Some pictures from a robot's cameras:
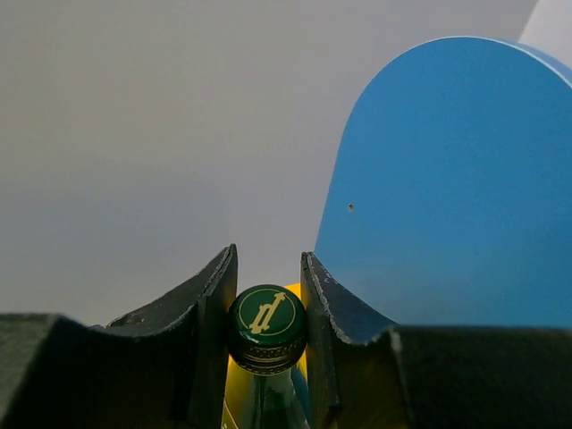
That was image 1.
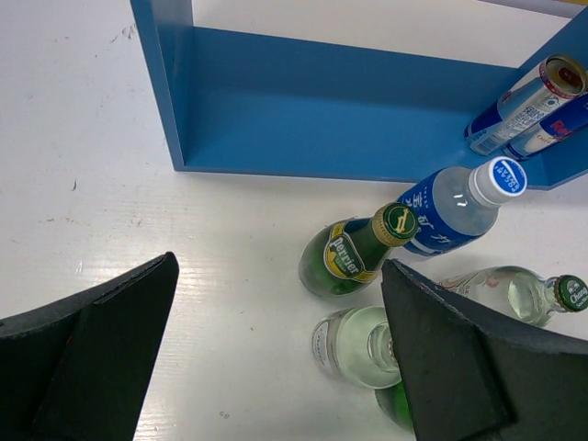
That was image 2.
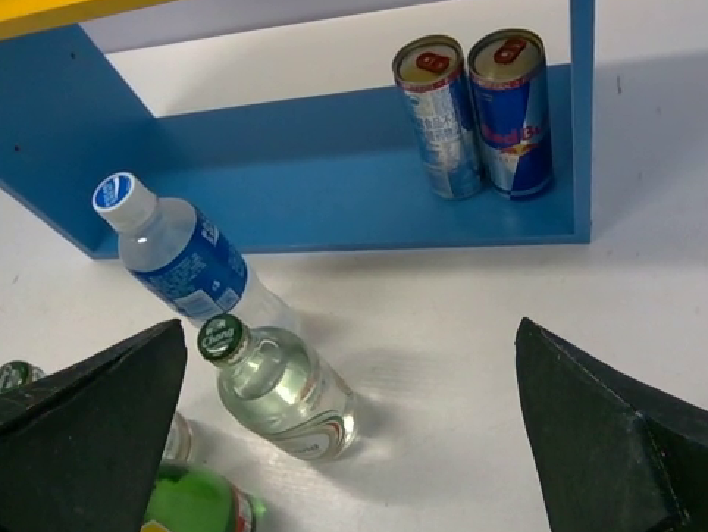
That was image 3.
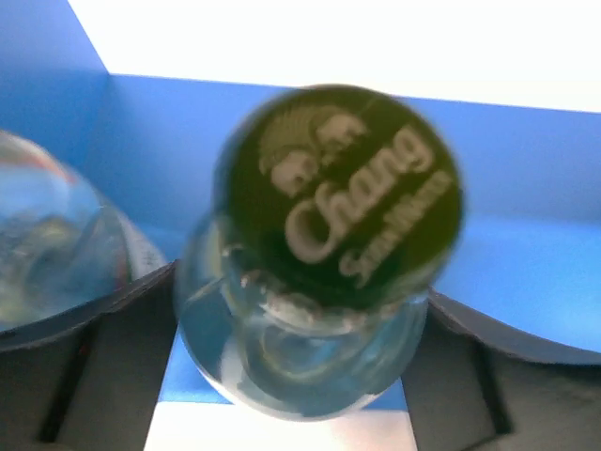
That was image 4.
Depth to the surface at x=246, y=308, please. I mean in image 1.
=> 11.1 cm
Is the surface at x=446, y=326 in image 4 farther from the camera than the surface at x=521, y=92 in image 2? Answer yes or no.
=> no
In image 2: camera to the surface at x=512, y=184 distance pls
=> 23.4 cm
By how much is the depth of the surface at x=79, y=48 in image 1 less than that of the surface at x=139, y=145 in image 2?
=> 8.9 cm
